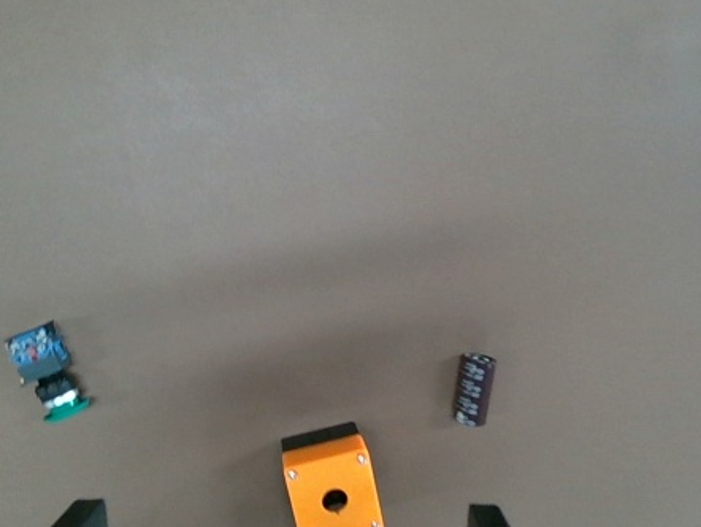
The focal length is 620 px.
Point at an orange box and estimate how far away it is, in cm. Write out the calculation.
Pixel: (327, 461)
Endpoints: (289, 496), (373, 475)
Apparent size = √((373 − 289)² + (496 − 475)²) = 87 px
True size ≈ 7.3 cm
Distance = focal length × true size ÷ apparent size = 620 × 7.3 ÷ 87 = 52.0 cm
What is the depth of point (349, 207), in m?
0.532
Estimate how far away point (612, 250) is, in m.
0.572
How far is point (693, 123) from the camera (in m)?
0.559
